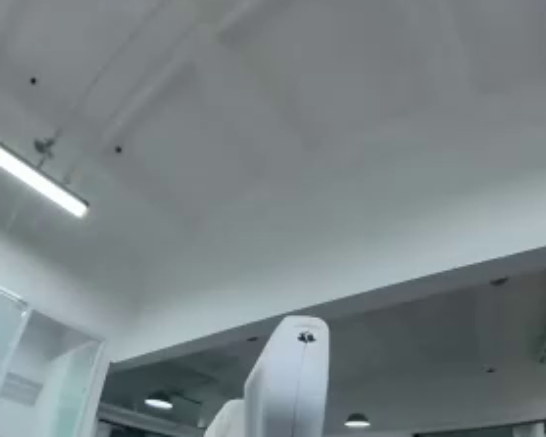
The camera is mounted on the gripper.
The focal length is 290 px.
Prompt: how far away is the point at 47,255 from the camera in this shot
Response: 11.6 feet

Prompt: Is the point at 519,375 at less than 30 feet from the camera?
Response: yes

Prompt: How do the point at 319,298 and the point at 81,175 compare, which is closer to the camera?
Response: the point at 319,298

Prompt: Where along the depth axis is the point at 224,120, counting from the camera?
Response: 10.2 feet

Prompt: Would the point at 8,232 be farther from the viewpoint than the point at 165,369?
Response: no

